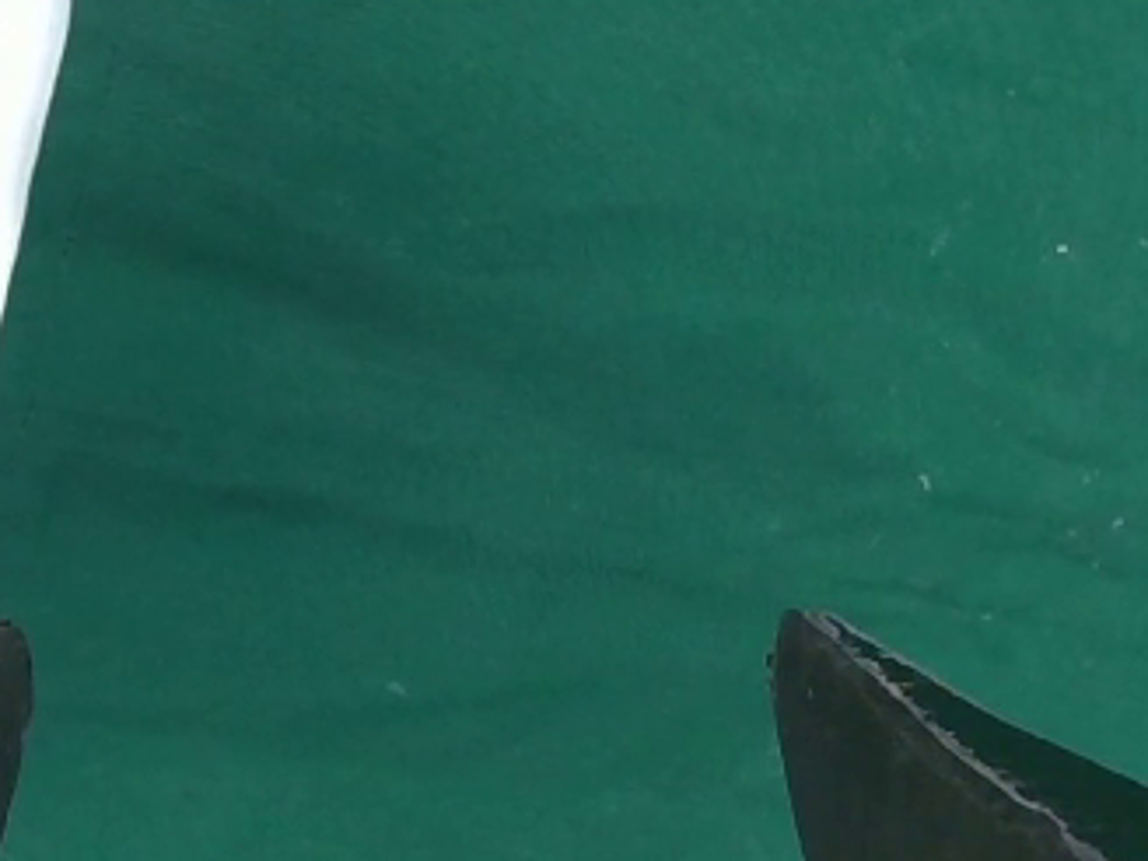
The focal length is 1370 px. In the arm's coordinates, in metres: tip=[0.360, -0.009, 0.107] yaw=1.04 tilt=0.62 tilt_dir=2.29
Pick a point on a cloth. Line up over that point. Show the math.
Cloth: pixel (561, 82)
Spot straight below the gripper: (303, 414)
Error right in the picture ≈ 0.045 m
Error up in the picture ≈ 0.056 m
Picture right, in the arm's axes = (cos(yaw), sin(yaw)) = (cos(1.04), sin(1.04)) = (0.506, 0.862)
Picture up, in the arm's axes = (-sin(yaw), cos(yaw)) = (-0.862, 0.506)
Move = error right × picture right + error up × picture up = 0.045 × (0.506, 0.862) + 0.056 × (-0.862, 0.506) = (-0.026, 0.067) m
New position = tip + move = (0.360, -0.009) + (-0.026, 0.067) = (0.334, 0.058) m
Distance to move = √((-0.026)² + 0.067²) = 0.072 m
Lined up before the move (within 0.02 m)? 0.072 ≥ 0.02, so no
